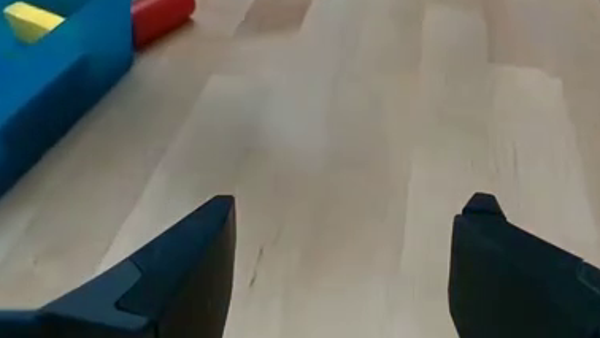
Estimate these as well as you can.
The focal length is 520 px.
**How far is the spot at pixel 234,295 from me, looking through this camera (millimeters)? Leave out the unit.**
237

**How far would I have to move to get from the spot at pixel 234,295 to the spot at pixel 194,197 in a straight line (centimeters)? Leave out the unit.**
6.4

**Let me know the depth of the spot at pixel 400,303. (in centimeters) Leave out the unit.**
23.6

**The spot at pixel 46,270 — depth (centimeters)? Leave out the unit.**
24.3

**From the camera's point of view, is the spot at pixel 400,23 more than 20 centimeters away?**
yes

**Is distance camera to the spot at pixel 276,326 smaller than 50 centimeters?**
yes

